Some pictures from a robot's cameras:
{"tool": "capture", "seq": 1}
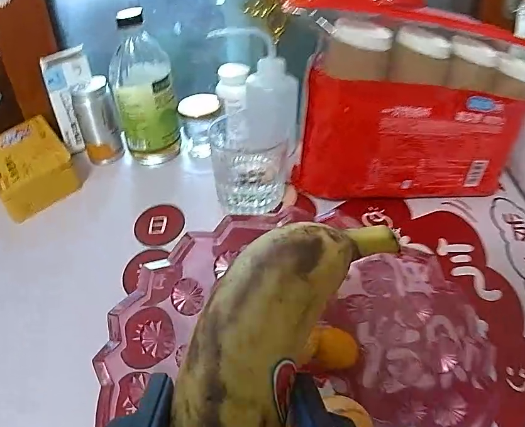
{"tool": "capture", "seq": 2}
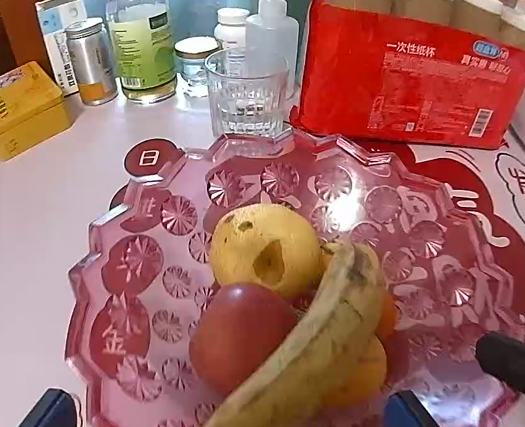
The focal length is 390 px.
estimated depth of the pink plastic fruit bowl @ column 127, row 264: 235 mm
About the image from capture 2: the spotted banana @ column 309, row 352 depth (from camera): 160 mm
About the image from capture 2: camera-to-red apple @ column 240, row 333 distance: 187 mm
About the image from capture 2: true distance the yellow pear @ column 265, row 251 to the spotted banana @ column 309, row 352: 89 mm
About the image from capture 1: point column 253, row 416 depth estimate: 86 mm
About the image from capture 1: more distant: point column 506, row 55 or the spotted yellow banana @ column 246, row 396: point column 506, row 55
